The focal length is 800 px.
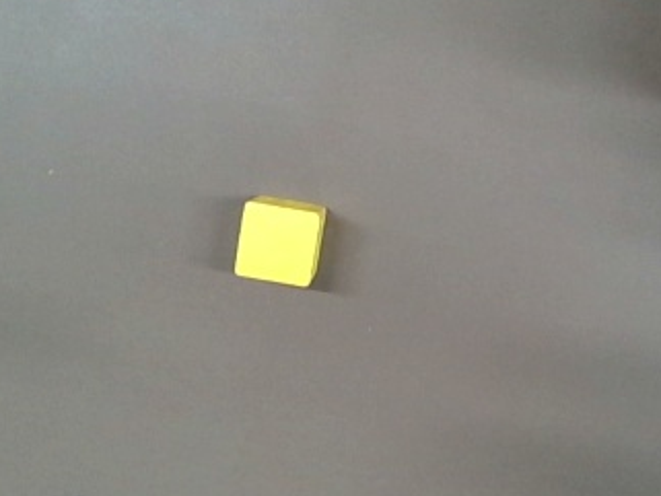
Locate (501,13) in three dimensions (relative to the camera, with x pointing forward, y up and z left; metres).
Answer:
(0.531, 0.159, -0.116)

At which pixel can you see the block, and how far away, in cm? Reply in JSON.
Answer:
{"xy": [281, 243], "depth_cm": 51.7}

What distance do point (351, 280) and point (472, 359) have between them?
10.4cm

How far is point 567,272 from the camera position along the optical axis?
554mm

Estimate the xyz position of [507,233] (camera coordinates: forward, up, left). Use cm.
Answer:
(55.4, 1.0, -12.5)

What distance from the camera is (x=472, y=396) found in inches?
22.58

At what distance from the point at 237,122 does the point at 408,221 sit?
0.137 meters

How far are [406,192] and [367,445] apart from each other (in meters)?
0.188

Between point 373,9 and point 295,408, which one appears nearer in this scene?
point 373,9

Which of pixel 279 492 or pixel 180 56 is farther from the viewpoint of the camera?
pixel 279 492

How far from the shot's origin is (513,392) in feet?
1.872

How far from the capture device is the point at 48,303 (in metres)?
0.588

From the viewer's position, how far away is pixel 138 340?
58.7 centimetres

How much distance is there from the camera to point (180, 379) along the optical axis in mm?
589

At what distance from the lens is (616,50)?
1.733 ft

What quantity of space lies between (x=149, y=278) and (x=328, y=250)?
5.13 inches

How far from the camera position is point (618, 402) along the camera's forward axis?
565mm
